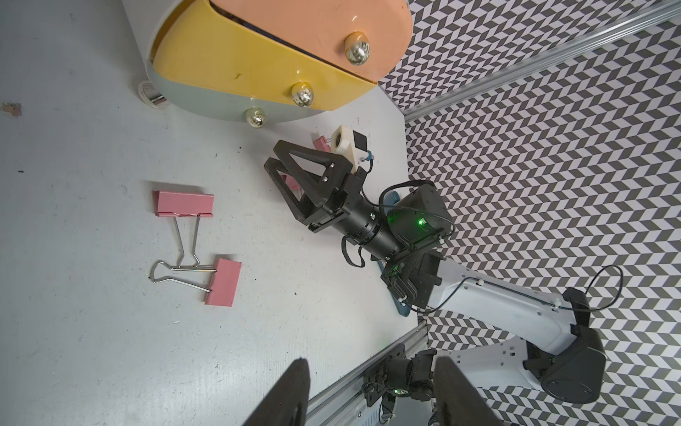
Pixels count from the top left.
Input: the depth at the yellow drawer @ (211, 54)? A rough figure will do.
Output: Looks like 168 millimeters.
Input: How far forward must the end effector still travel before its fingertips draw even with the silver knob @ (301, 89)? A rough figure will do.
Output: 210 millimeters along the approach axis.
Input: In the wrist view, how should the gripper be shifted to sit in line with the yellow drawer @ (211, 54)? A rough figure will do.
Output: Move the gripper 106 millimeters to the left and 115 millimeters up.
Input: Lining up with the silver knob @ (301, 89) — what's the left/right and up/down move for the gripper? A rough figure will do.
Output: Shift it 59 millimeters to the left and 97 millimeters up.
